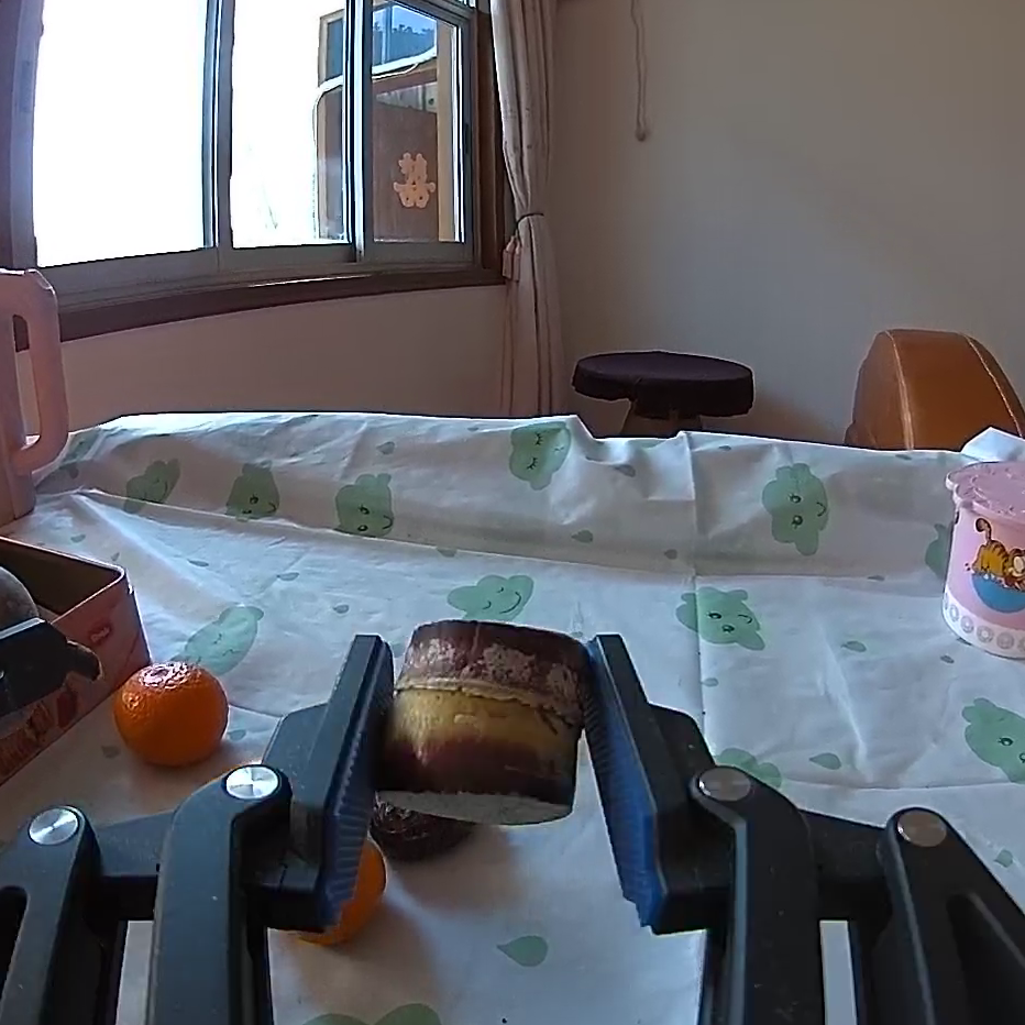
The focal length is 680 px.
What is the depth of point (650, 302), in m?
2.461
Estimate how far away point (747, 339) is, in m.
2.314
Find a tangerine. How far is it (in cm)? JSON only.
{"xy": [171, 712], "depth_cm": 22.5}
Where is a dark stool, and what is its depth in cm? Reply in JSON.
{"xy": [671, 389], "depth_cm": 198.1}
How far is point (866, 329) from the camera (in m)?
2.076
